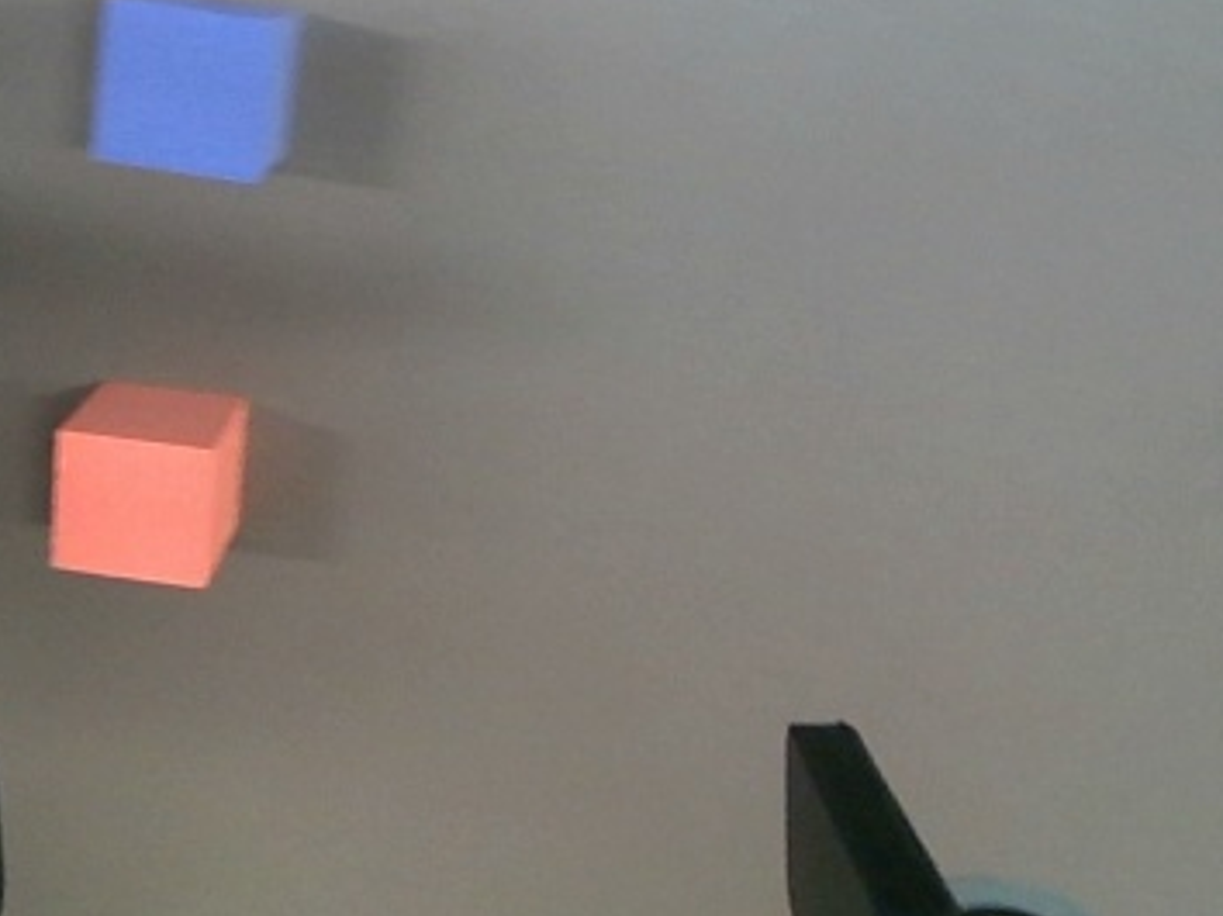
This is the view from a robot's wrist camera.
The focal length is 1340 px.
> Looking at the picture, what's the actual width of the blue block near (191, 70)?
Somewhere near 71 mm.
